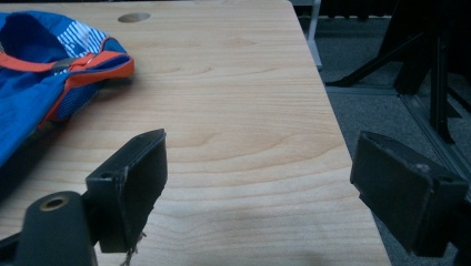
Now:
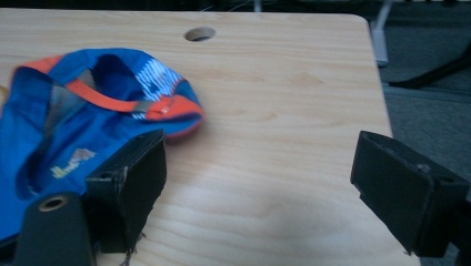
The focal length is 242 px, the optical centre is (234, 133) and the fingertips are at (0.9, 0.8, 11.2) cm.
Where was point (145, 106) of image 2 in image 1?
[67, 61]
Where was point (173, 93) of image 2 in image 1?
[101, 51]
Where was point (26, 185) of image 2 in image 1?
out of view
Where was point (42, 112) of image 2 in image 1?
out of view
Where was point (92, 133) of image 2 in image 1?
[3, 93]
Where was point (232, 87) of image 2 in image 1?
[168, 52]
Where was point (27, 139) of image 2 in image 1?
out of view
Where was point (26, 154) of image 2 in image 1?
out of view
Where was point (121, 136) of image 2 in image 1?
[39, 94]
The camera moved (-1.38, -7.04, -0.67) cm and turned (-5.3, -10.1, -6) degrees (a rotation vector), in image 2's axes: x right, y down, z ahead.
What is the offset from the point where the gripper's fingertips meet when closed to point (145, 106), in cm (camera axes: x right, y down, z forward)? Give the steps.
Match in image 1: (67, 61)
Lens distortion: small
Without the rotation = (67, 61) rotated by (5.3, 10.1, 6) degrees = (128, 30)
Parallax in y = 30 − 106 = -76 px
Pixels from centre = 30 − 133 = -103 px
Depth = (focal length × move down − pixels from centre × move ahead) ÷ parallax = (242 × (-7.04) − (-103) × (-0.67)) ÷ (-76) = (-1703.68 − 69.01) ÷ (-76) = -1772.69 ÷ (-76) = 23.3 cm
Right of the camera = (x − centre x) × depth ÷ focal length = (145 − 234) × 23.3 ÷ 242 = -8.6 cm
Down from the camera = (y − centre y) × depth ÷ focal length = (106 − 133) × 23.3 ÷ 242 = -2.6 cm
Offset = (right, down, depth) − fingertips = (-8.6, -2.6, 23.3) − (0.9, 0.8, 11.2) = (-9.5, -3.4, 12.1) cm
Between the fingers? no
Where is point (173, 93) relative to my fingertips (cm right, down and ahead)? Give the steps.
Match in image 1: (101, 51)
Lens distortion: small
Without the rotation = (101, 51) rotated by (5.3, 10.1, 6) degrees = (158, 21)
Parallax in y = 21 − 93 = -72 px
Pixels from centre = 21 − 133 = -112 px
Depth = (focal length × move down − pixels from centre × move ahead) ÷ parallax = (242 × (-7.04) − (-112) × (-0.67)) ÷ (-72) = (-1703.68 − 75.04) ÷ (-72) = -1778.72 ÷ (-72) = 24.7 cm
Right of the camera = (x − centre x) × depth ÷ focal length = (173 − 234) × 24.7 ÷ 242 = -6.2 cm
Down from the camera = (y − centre y) × depth ÷ focal length = (93 − 133) × 24.7 ÷ 242 = -4.1 cm
Offset = (right, down, depth) − fingertips = (-6.2, -4.1, 24.7) − (0.9, 0.8, 11.2) = (-7.1, -4.9, 13.5) cm
Between the fingers? no
